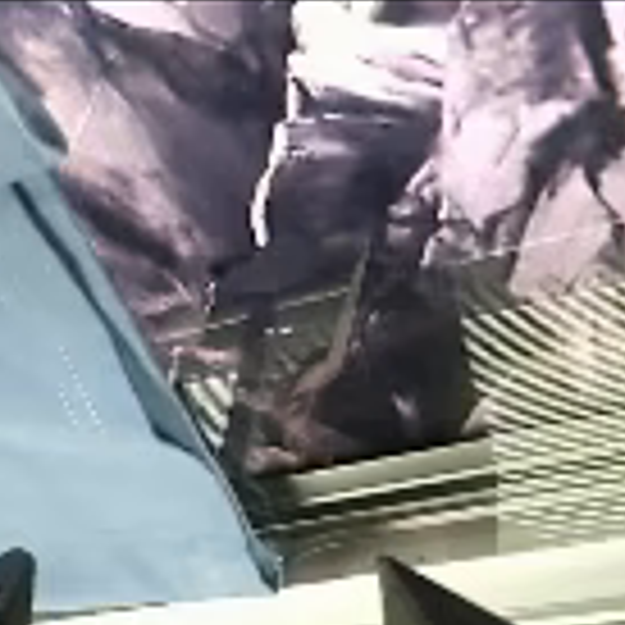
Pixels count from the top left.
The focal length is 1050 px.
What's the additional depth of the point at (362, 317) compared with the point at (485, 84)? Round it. 4 cm
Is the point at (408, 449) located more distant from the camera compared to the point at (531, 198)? yes
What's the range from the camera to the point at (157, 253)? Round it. 25 cm
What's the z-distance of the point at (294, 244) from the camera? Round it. 25 cm
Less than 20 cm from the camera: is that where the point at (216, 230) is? no
